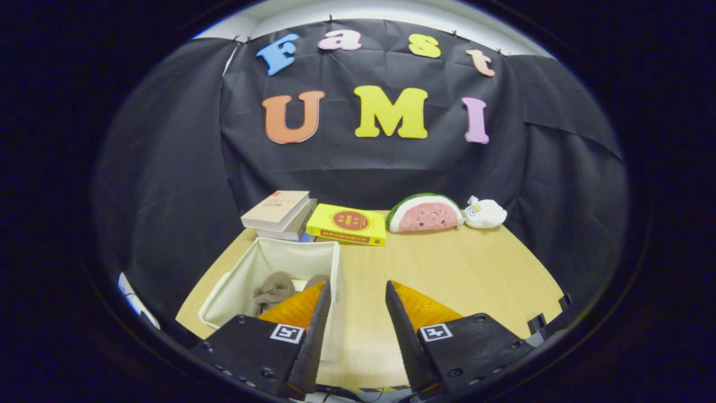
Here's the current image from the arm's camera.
Which of the small white plush toy at x=485, y=214 or the wooden table at x=464, y=268 is the shorter distance from the camera? Reply in plain English.
Answer: The wooden table is nearer.
how far is the small white plush toy at x=485, y=214 from pixel x=372, y=121 in real life
(in centimetres) No need to be exact. Reply in plain English.
Answer: Straight line: 71 cm.
Who is nearer to the camera, the watermelon-slice plush at x=425, y=215 or pixel x=324, y=173? Reply in plain English.
Answer: The watermelon-slice plush at x=425, y=215 is closer.
Work out how far pixel x=285, y=138 is from the camera's viewpoint. (in centimetres) No need to be exact. Reply in plain English.
Answer: Maybe 82 cm.
Give me the depth of pixel x=372, y=121. (in centimetres) No need to be exact. Reply in plain English.
Answer: The camera is 79 cm from pixel x=372, y=121.
In this picture, how far from the camera is the yellow book at x=347, y=224 (centimetres)? No need to be exact. Reply in plain English.
Answer: 62 cm.
what depth is pixel x=300, y=310 at
(in centimetres) No need to be exact. Reply in plain English.
Answer: It's about 9 cm away.
In three-dimensional space, how far apart are the watermelon-slice plush at x=425, y=215 and the yellow book at x=347, y=224 (centimetres)? No need to be exact. Reply in plain English.
Answer: That's roughly 28 cm.
